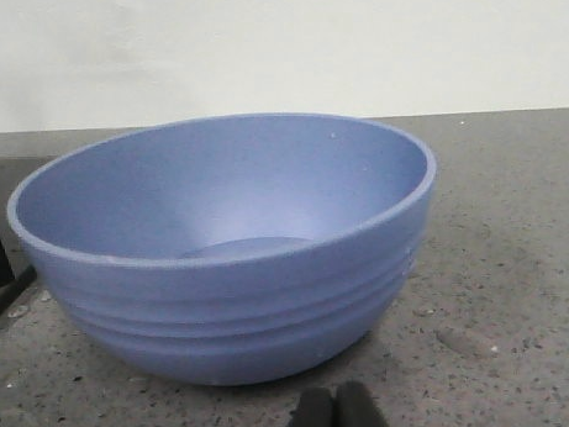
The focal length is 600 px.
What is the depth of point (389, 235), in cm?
17.9
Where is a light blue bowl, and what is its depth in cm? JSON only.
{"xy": [207, 284], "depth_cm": 16.0}
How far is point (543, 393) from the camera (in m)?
0.214
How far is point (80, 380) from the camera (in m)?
0.234
